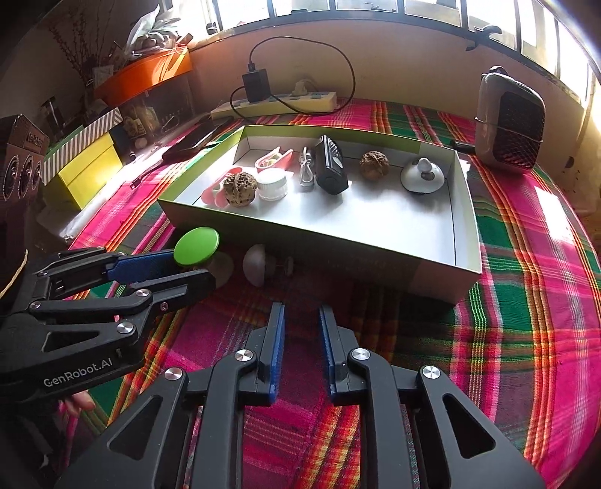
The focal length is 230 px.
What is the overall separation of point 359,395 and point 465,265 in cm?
10.6

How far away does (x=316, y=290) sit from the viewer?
141 millimetres

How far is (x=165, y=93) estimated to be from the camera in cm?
39.1

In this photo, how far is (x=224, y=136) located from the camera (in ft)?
1.103

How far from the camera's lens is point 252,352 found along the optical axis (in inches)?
3.06

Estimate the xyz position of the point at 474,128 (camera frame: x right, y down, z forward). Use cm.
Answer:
(34.6, -24.2, 30.4)

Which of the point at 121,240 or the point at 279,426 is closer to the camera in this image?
the point at 279,426

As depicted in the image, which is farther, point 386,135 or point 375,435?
point 386,135

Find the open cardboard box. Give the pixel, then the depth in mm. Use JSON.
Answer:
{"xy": [300, 229], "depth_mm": 124}

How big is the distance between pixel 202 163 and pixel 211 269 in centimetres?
13.1

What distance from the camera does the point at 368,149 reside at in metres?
0.211

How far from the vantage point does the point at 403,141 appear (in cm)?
18.9

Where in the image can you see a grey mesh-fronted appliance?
(508, 124)

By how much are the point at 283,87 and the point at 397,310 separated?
0.532 metres

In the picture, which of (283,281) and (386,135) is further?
(386,135)

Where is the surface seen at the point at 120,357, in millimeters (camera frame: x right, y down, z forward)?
(-68, 40, 62)

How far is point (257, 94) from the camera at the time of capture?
1.229 ft

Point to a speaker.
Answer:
(22, 161)

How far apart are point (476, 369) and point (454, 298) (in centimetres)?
4.7

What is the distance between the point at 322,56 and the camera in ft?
1.183
